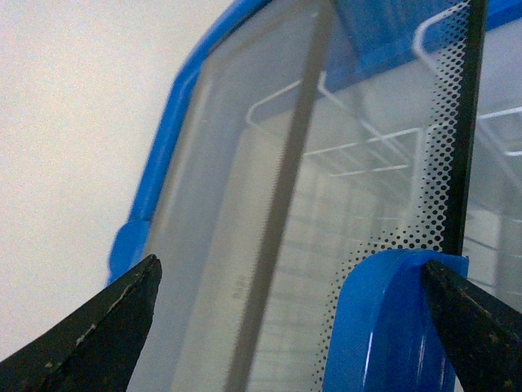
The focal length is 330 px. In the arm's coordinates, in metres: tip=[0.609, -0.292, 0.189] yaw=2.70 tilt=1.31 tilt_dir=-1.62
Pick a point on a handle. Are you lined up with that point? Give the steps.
Handle: at (391, 327)
Spot straight below the gripper: (369, 292)
Gap right in the picture ≈ 0.019 m
Gap up in the picture ≈ -0.019 m
Picture right, in the arm's axes = (cos(yaw), sin(yaw)) = (cos(2.70), sin(2.70)) = (-0.904, 0.427)
Picture up, in the arm's axes = (-sin(yaw), cos(yaw)) = (-0.427, -0.904)
Move = gap right × picture right + gap up × picture up = 0.019 × (-0.904, 0.427) + (-0.019) × (-0.427, -0.904) = (-0.009, 0.025) m
New position = tip + move = (0.609, -0.292) + (-0.009, 0.025) = (0.600, -0.267) m
Distance to move = √((-0.009)² + 0.025²) = 0.027 m
Lined up (within 0.02 m)? 0.027 ≥ 0.02, so no
